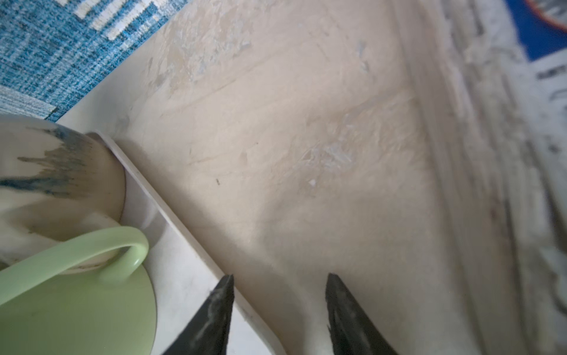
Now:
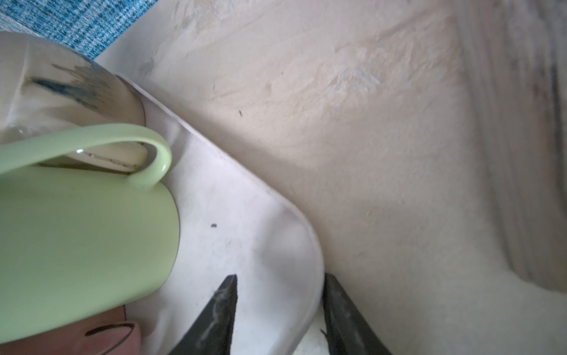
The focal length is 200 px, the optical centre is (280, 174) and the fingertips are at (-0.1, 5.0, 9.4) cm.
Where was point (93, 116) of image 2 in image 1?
[64, 204]
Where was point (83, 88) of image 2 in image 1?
[53, 176]
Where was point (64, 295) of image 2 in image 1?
out of view
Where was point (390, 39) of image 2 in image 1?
[359, 116]
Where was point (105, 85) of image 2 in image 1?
[80, 164]
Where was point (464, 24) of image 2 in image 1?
[426, 111]
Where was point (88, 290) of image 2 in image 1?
out of view
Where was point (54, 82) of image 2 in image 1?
[20, 178]
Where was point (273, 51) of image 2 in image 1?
[247, 118]
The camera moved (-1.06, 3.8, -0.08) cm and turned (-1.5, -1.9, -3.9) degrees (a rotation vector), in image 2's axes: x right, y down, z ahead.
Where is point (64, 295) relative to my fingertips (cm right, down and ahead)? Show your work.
Same point in image 1: out of view, so can't triangulate
Depth ≈ 8.9 cm
Right of the camera ≈ -9.7 cm
Down from the camera ≈ 5.1 cm
Offset = (right, down, depth) - fingertips = (-9.7, 5.1, 8.9) - (-0.1, 5.0, 9.4) = (-9.6, 0.1, -0.5) cm
Between the fingers? no
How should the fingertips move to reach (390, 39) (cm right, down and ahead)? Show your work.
Same point in image 1: (359, 116)
Lens distortion: small
Corrected for the turn = (359, 116) rotated by (1.5, 1.9, 3.9) degrees = (371, 115)
Disparity in y = 115 - 39 = 76 px
Pixels from centre = 115 - 174 = -59 px
Depth = (focal length × move down - pixels from centre × move ahead) / disparity = (200 × 3.8 - (-59) × (-0.08)) / 76 = (760 - 4.72) / 76 = 755.28 / 76 = 9.9 cm
Right of the camera ≈ 5.5 cm
Down from the camera ≈ -6.3 cm
Offset = (right, down, depth) - fingertips = (5.5, -6.3, 9.9) - (-0.1, 5.0, 9.4) = (5.6, -11.3, 0.5) cm
Between the fingers? no
